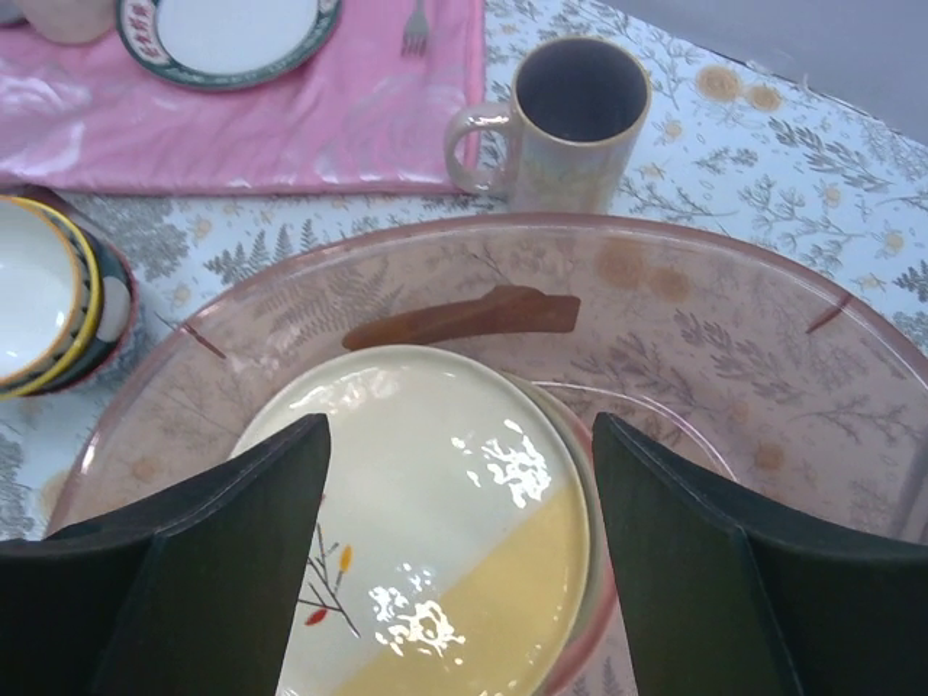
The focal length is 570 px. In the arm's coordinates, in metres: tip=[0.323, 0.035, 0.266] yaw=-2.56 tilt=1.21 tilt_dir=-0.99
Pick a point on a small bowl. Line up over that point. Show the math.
Small bowl: at (47, 267)
Where the gripper would land: (462, 495)
Error right in the picture ≈ -0.242 m
Error up in the picture ≈ 0.123 m
Picture right, in the arm's axes = (cos(yaw), sin(yaw)) = (cos(-2.56), sin(-2.56)) = (-0.836, -0.549)
Picture up, in the arm's axes = (-sin(yaw), cos(yaw)) = (0.549, -0.836)
Move = error right × picture right + error up × picture up = -0.242 × (-0.836, -0.549) + 0.123 × (0.549, -0.836) = (0.270, 0.030) m
Target = tip + move = (0.323, 0.035) + (0.270, 0.030) = (0.593, 0.065) m
Length of the move = √(0.270² + 0.030²) = 0.272 m
Lined up before moving (within 0.02 m)? 0.272 ≥ 0.02, so no
